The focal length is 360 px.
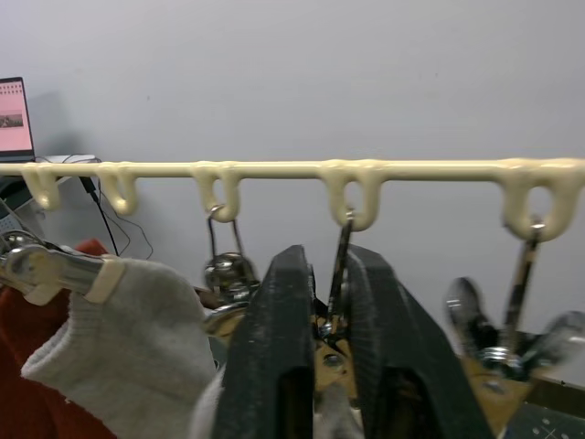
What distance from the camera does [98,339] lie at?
170mm

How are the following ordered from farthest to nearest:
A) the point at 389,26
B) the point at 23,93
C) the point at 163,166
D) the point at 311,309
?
1. the point at 23,93
2. the point at 389,26
3. the point at 163,166
4. the point at 311,309

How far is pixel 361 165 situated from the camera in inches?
4.61

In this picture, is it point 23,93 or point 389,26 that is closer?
point 389,26

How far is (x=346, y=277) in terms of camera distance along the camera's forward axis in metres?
0.098

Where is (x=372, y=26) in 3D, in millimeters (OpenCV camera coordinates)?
(156, -369, 687)

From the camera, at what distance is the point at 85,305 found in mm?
165

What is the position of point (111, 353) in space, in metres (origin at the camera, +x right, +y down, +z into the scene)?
(-0.090, 0.068, 0.175)

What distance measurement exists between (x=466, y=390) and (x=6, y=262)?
0.570ft

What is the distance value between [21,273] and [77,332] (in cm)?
3.7

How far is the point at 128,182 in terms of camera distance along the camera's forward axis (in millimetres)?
148

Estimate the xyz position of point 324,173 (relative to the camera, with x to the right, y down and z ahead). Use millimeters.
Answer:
(11, -15, 124)

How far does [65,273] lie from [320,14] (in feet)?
2.366

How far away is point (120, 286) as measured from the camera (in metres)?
0.174

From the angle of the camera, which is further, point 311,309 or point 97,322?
point 97,322

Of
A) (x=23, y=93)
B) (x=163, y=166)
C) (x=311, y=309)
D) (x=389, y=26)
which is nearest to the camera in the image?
(x=311, y=309)

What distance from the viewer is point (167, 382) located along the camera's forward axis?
0.191 m

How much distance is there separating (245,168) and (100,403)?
14.9cm

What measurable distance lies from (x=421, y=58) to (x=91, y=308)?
0.711 m

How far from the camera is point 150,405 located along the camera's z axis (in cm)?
19.4

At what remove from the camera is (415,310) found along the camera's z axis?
7.3 centimetres

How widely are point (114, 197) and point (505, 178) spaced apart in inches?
5.70

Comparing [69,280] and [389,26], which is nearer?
[69,280]
